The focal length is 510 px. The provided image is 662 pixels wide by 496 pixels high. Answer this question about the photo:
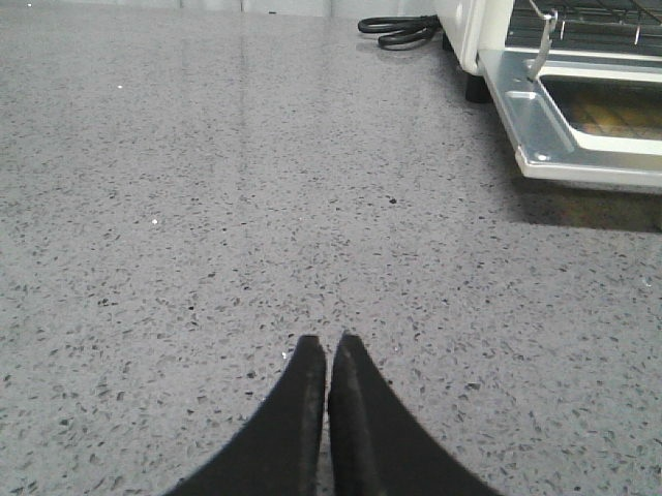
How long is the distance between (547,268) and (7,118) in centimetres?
33.8

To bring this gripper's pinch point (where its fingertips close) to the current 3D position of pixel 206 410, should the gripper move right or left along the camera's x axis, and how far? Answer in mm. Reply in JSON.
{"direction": "left", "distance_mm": 39}

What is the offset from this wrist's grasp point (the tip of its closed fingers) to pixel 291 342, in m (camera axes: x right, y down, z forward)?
(-0.014, 0.009, 0.068)

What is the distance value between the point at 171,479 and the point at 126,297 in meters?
0.080

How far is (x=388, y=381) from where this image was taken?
17.1 cm

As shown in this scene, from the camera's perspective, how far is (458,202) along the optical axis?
0.877 feet

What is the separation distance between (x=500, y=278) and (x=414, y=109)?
19.3cm

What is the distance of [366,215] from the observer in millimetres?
254

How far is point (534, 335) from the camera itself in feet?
0.624

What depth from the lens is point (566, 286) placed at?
0.702ft

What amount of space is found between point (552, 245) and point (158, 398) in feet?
0.592

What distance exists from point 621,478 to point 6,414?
0.182m

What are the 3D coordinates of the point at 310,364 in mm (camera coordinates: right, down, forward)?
(-4, 26, 96)

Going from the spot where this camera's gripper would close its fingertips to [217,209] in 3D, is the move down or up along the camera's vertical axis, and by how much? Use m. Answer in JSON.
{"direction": "up", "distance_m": 0.042}

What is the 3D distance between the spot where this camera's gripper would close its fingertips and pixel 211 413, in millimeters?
62

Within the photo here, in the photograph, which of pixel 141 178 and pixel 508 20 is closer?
pixel 141 178

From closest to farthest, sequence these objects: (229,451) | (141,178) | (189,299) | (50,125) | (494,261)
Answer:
1. (229,451)
2. (189,299)
3. (494,261)
4. (141,178)
5. (50,125)

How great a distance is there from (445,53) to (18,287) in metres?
0.425

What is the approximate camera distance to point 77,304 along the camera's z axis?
0.196m

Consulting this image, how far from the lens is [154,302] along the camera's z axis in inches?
7.82

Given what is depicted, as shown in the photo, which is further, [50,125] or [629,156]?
[50,125]

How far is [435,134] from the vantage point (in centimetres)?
33.9

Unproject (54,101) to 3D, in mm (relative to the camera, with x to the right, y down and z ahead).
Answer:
(-195, -88, 362)

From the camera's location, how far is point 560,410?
0.537ft

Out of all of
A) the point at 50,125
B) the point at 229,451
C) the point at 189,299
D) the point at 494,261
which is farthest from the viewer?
the point at 50,125

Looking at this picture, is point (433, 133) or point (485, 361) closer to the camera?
point (485, 361)

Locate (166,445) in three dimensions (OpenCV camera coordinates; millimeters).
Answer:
(-48, 64, 150)
